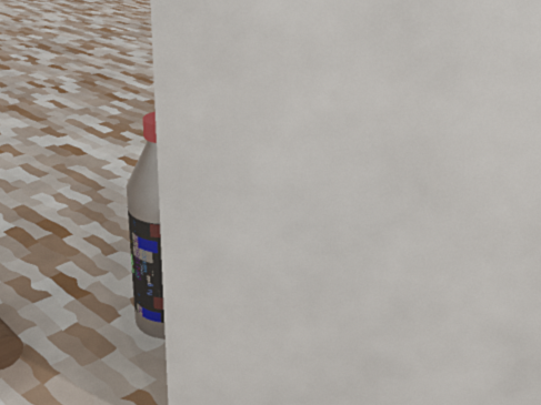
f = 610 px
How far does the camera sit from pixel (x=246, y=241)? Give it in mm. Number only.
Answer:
318
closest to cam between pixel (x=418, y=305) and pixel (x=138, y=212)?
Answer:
pixel (x=418, y=305)
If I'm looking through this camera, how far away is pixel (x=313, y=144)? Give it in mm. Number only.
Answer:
288
